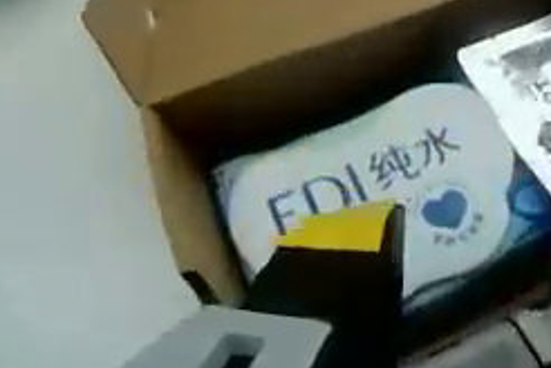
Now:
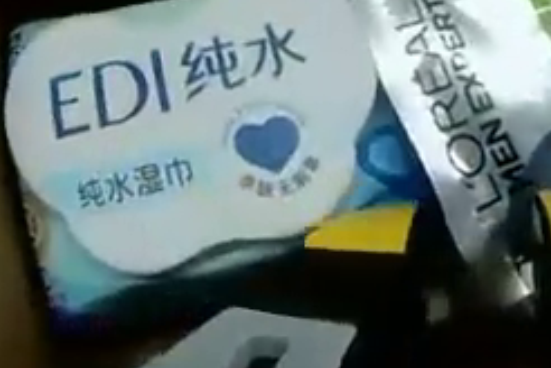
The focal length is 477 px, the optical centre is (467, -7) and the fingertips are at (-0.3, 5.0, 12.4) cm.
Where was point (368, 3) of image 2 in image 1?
[494, 96]
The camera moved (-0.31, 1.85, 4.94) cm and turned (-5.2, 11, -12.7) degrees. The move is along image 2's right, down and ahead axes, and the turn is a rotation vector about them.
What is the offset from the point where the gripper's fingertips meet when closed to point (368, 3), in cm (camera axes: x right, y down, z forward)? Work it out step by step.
In image 1: (494, 96)
Lens distortion: small
Corrected for the turn = (494, 96) rotated by (5.2, -11, 12.7) degrees = (384, 46)
Shift in y = 46 - 3 = 43 px
Pixels from centre = 46 - (-7) = 53 px
Depth = (focal length * move down - pixels from centre * move ahead) / shift = (477 * 1.85 - 53 * 4.94) / 43 = (882.45 - 261.82) / 43 = 620.63 / 43 = 14.4 cm
Right of the camera = (x - centre x) * depth / focal length = (368 - 467) * 14.4 / 477 = -3.0 cm
Down from the camera = (y - centre y) * depth / focal length = (3 - (-7)) * 14.4 / 477 = 0.3 cm
From the fingertips = (right, down, depth) - fingertips = (-3.0, 0.3, 14.4) - (-0.3, 5.0, 12.4) = (-2.7, -4.7, 2.0) cm
Between the fingers? no
